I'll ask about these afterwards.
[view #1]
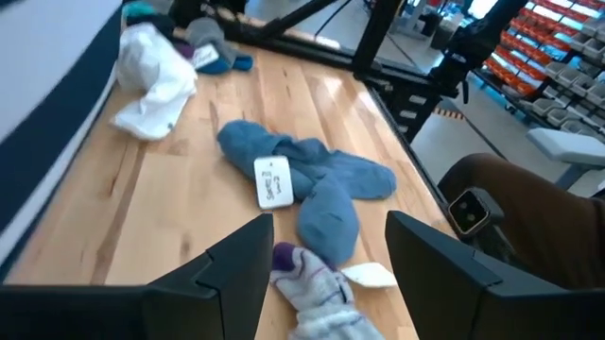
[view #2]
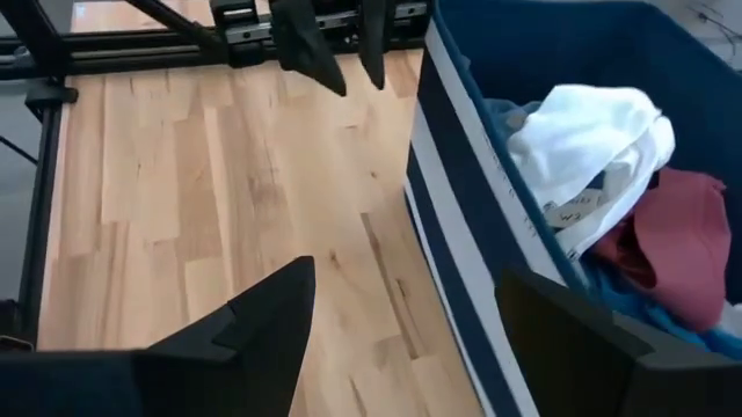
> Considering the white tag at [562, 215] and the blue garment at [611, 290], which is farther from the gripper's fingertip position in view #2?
the blue garment
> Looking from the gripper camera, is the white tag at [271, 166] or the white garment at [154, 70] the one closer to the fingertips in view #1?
the white tag
